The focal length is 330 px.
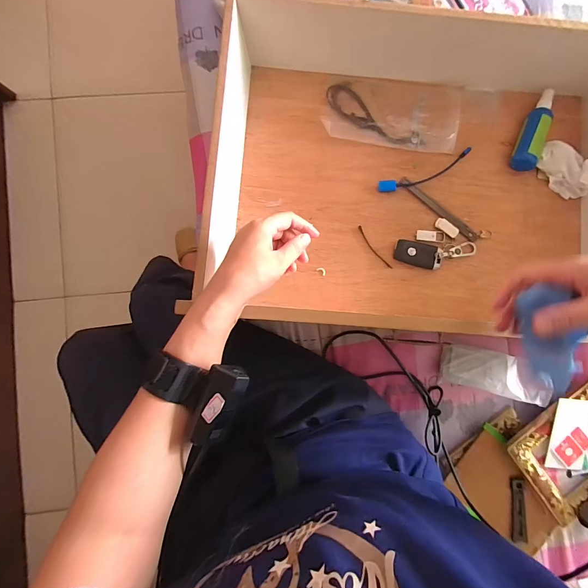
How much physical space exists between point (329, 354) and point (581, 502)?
16.59 inches

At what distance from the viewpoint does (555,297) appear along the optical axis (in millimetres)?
278

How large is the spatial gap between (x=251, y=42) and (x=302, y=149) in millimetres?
174

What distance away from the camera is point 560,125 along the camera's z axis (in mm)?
514

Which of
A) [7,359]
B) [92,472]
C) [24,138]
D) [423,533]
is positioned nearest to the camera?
[423,533]

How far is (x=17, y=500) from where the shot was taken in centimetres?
86.6

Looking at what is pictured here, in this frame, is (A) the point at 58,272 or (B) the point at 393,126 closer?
(B) the point at 393,126

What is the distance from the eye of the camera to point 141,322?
20.71 inches

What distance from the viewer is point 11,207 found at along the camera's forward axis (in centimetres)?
95.4

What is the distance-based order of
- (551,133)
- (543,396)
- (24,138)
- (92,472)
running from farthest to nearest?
(24,138) > (551,133) > (543,396) > (92,472)

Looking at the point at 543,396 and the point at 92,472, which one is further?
the point at 543,396

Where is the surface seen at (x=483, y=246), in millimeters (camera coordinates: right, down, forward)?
(296, -75, 485)

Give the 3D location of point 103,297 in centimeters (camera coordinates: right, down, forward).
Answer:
(-56.7, 0.6, 105.5)

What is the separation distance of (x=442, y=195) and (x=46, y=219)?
3.334ft

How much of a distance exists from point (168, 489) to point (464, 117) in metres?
0.62

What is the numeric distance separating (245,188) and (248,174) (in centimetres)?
2.3

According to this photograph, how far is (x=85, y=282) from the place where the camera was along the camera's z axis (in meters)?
1.02

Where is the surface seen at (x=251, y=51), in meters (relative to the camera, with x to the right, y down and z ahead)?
(-0.062, -0.380, 0.512)

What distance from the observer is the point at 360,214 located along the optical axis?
0.51 meters

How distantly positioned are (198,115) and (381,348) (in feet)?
1.54

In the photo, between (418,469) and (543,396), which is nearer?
(418,469)

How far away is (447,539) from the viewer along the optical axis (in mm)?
223

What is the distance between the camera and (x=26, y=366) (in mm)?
922
